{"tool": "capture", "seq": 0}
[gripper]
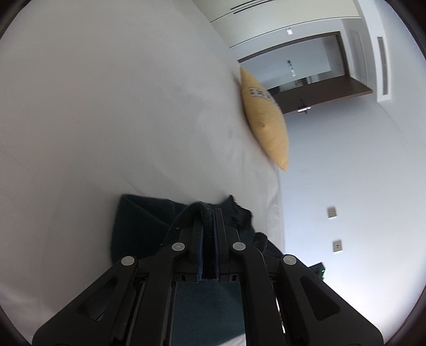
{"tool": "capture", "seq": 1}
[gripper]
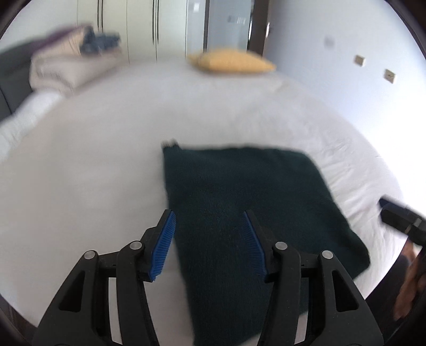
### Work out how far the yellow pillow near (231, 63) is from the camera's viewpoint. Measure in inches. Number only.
24.4

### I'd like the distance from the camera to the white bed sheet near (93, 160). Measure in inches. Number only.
9.5

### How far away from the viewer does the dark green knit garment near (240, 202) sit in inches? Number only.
7.3

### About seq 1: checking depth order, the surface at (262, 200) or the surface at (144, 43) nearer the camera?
surface at (262, 200)

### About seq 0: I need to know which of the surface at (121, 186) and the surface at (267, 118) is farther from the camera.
surface at (267, 118)

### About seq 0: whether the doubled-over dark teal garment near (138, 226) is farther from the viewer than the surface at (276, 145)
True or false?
false

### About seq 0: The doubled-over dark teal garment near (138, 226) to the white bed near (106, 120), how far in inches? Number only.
4.6

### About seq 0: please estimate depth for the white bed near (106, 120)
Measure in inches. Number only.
5.7

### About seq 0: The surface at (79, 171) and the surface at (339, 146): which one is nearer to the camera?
surface at (79, 171)

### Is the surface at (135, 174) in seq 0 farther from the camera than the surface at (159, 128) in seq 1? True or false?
false

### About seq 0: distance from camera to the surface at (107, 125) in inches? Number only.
5.7

